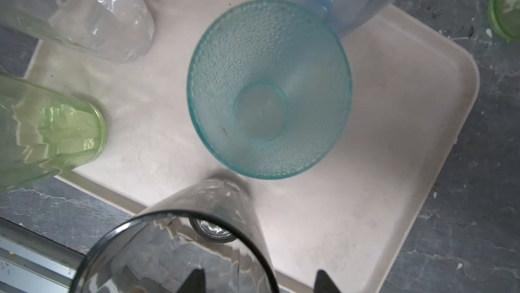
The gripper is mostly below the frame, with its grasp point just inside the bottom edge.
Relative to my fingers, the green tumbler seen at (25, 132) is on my left.
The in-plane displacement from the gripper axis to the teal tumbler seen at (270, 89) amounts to 0.6 cm to the right and 3.9 cm up.
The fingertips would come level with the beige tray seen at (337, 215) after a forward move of 11.9 cm.
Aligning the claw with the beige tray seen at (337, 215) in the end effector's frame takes 7.7 cm to the right and 7.2 cm down.
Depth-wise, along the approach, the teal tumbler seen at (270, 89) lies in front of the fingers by 15.5 cm.
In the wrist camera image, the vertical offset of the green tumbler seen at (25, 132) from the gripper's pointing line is 3.7 cm up.
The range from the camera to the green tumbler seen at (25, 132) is 13.6 cm.
